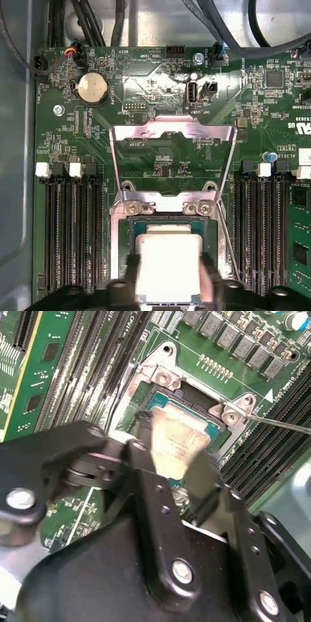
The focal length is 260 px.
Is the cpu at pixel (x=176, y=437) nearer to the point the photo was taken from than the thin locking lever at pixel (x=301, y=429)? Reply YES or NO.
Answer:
NO.
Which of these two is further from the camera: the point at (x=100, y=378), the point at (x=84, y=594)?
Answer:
point at (x=100, y=378)
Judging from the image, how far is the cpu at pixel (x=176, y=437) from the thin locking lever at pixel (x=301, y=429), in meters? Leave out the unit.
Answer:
0.068
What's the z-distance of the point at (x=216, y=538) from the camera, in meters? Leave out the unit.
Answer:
0.092
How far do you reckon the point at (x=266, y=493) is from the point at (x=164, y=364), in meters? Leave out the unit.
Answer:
0.117
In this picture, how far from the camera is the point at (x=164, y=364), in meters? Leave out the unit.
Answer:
0.140
